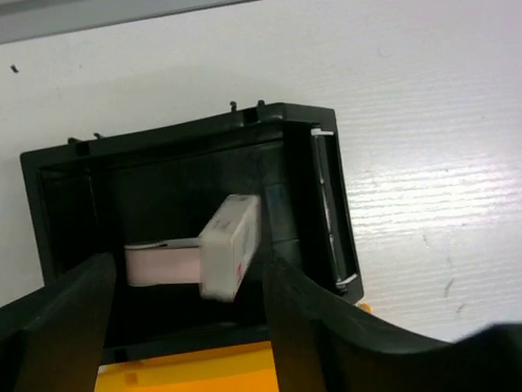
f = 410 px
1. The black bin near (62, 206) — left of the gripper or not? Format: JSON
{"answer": true}
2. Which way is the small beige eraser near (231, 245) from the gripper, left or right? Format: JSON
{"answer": "right"}
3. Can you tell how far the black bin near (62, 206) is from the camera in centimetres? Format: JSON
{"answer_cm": 23.4}
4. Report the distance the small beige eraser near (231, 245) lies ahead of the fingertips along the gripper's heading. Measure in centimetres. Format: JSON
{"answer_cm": 3.8}
